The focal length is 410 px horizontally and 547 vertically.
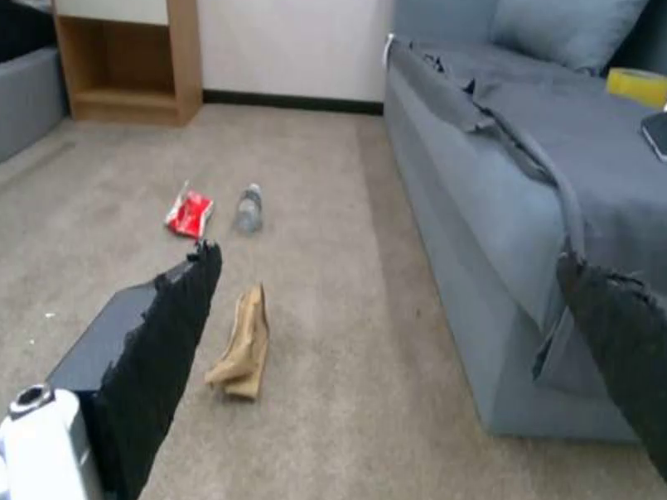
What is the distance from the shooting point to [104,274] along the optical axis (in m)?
0.843

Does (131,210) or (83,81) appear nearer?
(131,210)

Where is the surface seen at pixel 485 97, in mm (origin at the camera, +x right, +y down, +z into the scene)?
(270, -203, 701)

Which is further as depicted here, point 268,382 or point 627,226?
point 268,382

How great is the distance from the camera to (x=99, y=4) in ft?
4.692

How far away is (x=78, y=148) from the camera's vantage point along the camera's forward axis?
135.1cm

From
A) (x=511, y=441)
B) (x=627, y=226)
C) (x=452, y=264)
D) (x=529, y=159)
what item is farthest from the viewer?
(x=452, y=264)

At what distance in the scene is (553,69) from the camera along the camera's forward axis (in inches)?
39.75

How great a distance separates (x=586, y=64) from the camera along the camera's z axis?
3.341 feet

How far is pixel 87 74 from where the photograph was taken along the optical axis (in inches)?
63.11

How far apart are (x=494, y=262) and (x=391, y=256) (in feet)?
1.444

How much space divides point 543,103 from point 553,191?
337 millimetres

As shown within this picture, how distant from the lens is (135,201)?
1.089m

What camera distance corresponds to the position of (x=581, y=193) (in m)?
0.416

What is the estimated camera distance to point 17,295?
30.64 inches

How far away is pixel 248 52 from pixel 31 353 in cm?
137.7

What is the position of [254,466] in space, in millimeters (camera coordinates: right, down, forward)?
(-104, 217, 540)

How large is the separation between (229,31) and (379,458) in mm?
1613

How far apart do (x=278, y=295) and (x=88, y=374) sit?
0.758 m

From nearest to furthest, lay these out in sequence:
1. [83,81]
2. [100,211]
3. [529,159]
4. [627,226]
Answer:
[627,226], [529,159], [100,211], [83,81]

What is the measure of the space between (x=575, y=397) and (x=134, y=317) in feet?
2.021

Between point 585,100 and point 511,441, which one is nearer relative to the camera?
point 511,441

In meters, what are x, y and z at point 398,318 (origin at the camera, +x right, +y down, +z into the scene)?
(0.131, 0.101, 0.791)
